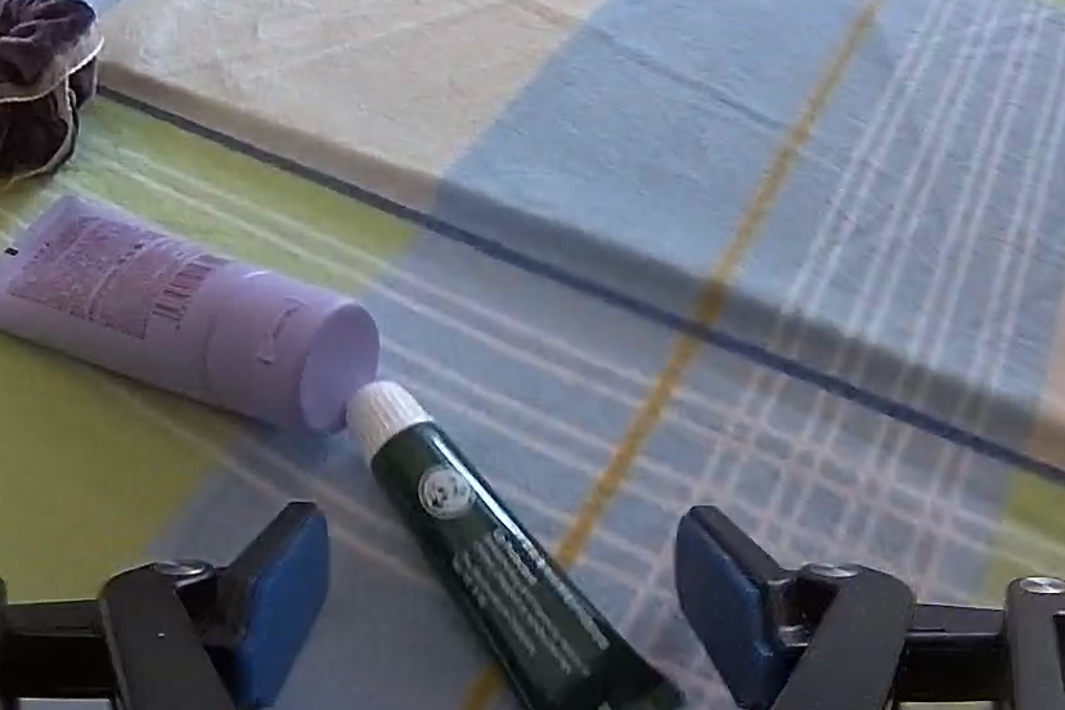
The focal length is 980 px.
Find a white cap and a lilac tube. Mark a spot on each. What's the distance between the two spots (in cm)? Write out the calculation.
White cap: pixel (383, 405), depth ≈ 17.6 cm
Lilac tube: pixel (140, 301), depth ≈ 18.7 cm
Gap in the image plane ≈ 5.4 cm
Depth gap = 18.7 - 17.6 = 1.1 cm
Straight-line distance = √(gap in the image plane² + depth gap²) = √(5.4² + 1.1²) = 5.5 cm
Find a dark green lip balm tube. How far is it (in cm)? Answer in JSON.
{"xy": [583, 684], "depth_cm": 14.8}
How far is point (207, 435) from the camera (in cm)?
19.0
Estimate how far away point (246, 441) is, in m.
0.188
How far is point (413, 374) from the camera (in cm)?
19.7
